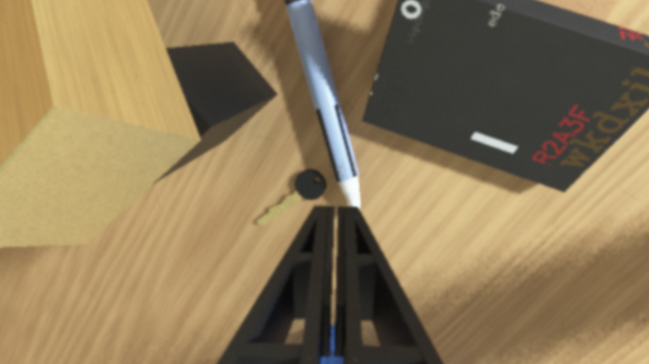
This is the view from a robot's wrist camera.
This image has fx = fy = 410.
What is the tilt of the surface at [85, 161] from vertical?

approx. 32°

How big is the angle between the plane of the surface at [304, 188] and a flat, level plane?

approx. 1°

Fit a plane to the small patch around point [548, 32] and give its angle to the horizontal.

approx. 29°

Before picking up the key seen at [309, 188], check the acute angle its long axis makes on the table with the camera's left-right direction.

approx. 49°

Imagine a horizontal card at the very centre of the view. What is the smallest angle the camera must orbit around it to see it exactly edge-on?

approx. 65°

